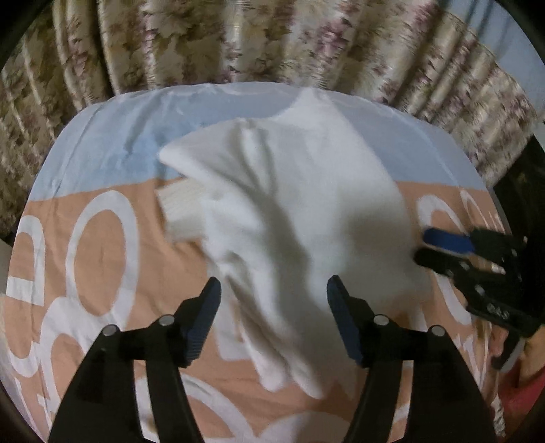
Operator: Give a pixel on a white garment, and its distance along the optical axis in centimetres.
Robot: (x=306, y=211), 17.2 centimetres
